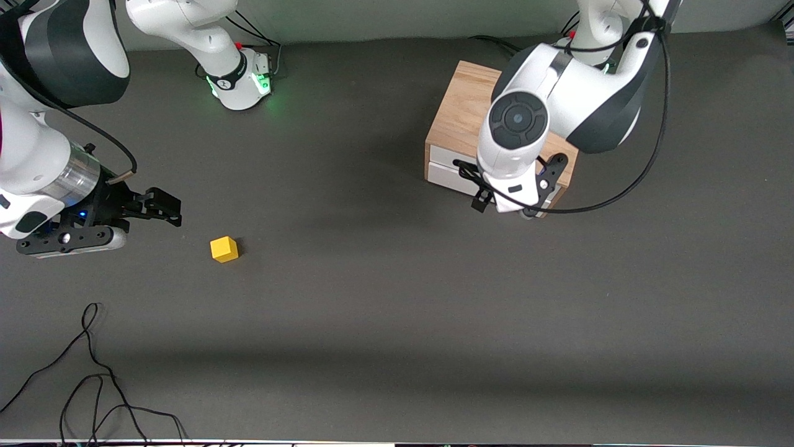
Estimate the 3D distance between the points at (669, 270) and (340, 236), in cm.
85.6
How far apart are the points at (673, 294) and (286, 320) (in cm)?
97.7
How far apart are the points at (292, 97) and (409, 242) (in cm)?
60.4
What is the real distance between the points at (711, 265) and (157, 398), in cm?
141.6
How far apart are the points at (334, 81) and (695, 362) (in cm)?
123.6
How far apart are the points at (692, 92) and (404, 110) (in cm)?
87.0
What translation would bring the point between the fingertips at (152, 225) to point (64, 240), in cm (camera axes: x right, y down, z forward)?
0.3, 1.8, -18.3
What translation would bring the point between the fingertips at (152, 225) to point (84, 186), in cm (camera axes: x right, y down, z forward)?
2.6, -4.8, -18.2
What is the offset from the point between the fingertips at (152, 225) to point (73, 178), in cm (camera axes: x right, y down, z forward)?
2.7, -5.6, -20.0
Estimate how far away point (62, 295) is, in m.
1.086
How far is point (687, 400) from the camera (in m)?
0.927
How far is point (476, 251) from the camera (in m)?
1.075
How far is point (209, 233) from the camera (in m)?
1.123
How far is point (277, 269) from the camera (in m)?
1.081
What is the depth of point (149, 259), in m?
1.106
